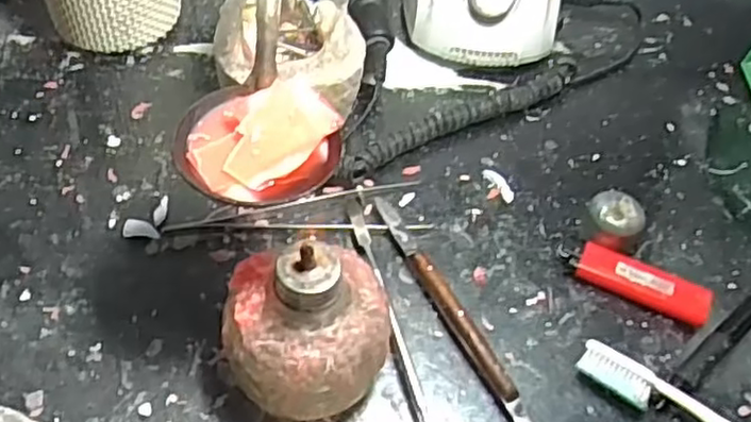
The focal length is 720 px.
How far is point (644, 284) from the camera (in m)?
0.383
